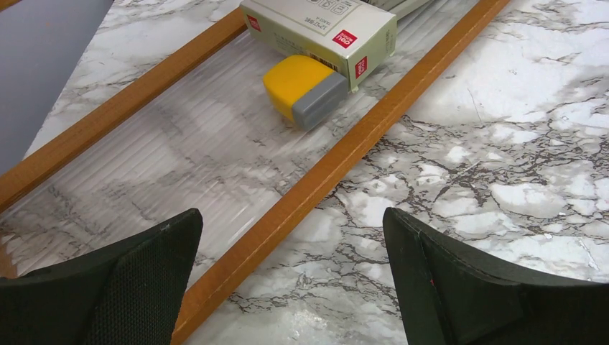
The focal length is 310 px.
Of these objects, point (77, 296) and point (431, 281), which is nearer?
point (77, 296)

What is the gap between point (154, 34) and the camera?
32.4 centimetres

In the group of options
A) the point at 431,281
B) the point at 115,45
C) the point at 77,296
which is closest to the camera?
the point at 77,296

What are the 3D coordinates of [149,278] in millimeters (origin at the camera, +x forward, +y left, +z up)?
(98, 50, -33)

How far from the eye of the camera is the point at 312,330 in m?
0.169

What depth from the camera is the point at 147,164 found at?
23.6 cm

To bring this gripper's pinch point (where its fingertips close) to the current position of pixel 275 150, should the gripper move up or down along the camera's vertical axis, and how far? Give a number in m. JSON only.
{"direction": "up", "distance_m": 0.037}

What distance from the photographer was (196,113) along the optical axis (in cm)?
25.4

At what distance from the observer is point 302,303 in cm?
17.6

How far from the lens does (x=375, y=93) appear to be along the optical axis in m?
0.238

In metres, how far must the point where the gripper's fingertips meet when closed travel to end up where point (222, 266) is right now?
0.054

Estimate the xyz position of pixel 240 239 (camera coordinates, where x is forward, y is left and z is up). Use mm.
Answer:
(178, 38, -36)

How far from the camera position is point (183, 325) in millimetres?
156

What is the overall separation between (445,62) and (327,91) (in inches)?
3.60

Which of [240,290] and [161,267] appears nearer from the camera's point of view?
[161,267]

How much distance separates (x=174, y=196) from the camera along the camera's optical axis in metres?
0.219

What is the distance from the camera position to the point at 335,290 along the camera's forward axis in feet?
0.581

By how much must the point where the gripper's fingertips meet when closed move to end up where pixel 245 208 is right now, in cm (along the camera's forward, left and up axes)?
(5.8, 3.4, -0.3)

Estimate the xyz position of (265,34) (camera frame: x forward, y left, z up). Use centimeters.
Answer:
(24.7, 3.3, 11.3)

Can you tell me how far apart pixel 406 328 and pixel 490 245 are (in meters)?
0.091

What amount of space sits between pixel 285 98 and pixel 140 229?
13.2 cm

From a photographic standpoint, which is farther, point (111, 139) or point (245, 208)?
point (111, 139)

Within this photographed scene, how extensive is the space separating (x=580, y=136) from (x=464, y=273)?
19.6 centimetres

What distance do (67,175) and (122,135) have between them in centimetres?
5.0

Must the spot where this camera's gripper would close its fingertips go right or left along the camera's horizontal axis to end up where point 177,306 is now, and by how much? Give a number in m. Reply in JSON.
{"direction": "left", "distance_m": 0.043}

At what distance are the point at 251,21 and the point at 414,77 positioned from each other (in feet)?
0.445

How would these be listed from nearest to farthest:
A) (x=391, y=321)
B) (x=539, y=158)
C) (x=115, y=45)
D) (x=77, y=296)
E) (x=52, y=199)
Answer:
(x=77, y=296) → (x=391, y=321) → (x=539, y=158) → (x=52, y=199) → (x=115, y=45)
